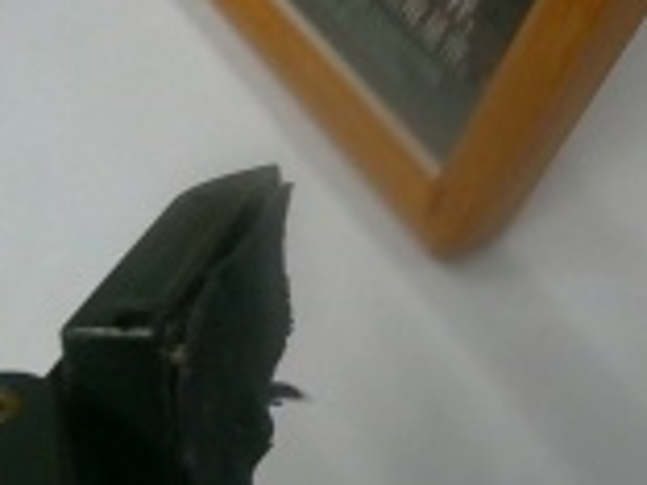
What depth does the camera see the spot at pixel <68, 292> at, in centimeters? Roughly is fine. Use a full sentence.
The depth of the spot at pixel <68, 292> is 21 cm.

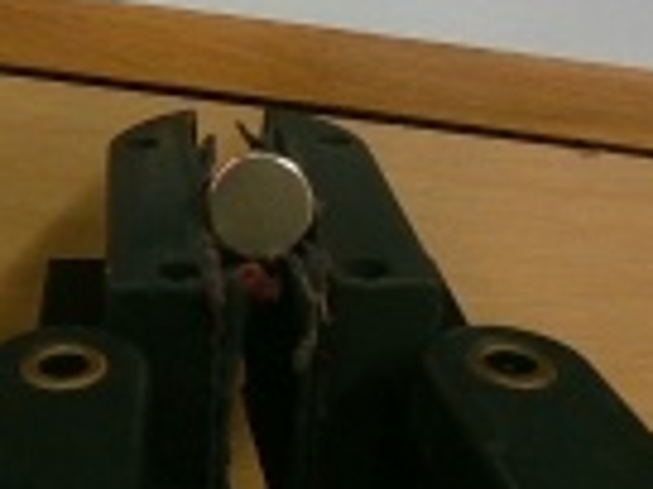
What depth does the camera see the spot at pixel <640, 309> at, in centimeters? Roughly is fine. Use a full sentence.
The depth of the spot at pixel <640, 309> is 12 cm.

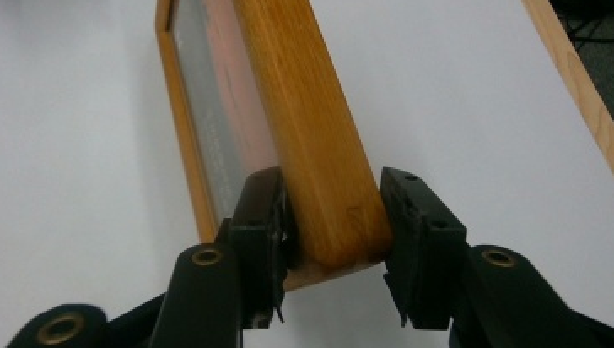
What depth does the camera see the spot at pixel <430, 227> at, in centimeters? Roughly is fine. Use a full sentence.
The depth of the spot at pixel <430, 227> is 7 cm.

